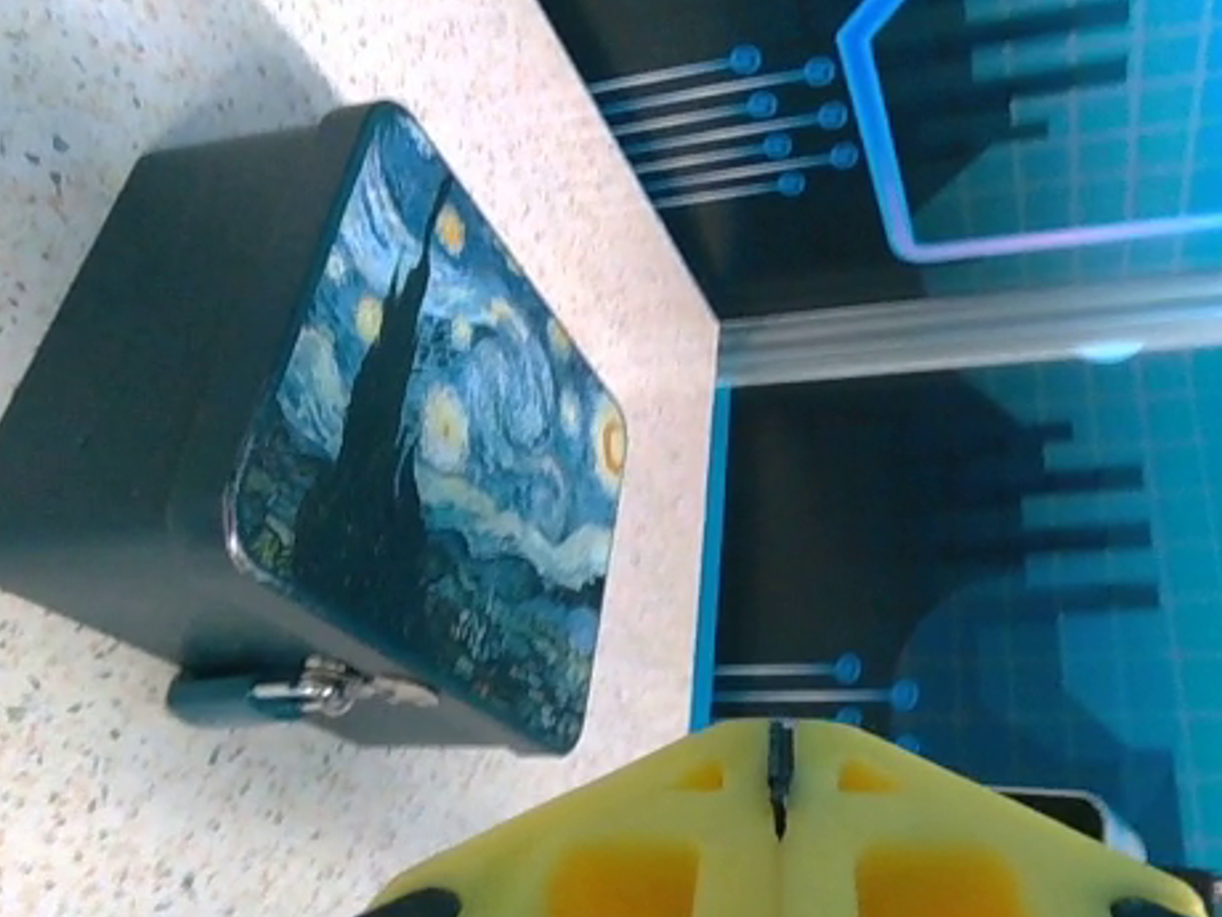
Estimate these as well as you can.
- need width of the Starry Night box
No need to be exact.
- 19 cm
- What depth would a depth sensor at the camera report for the padlock? No need to be exact.
- 27 cm
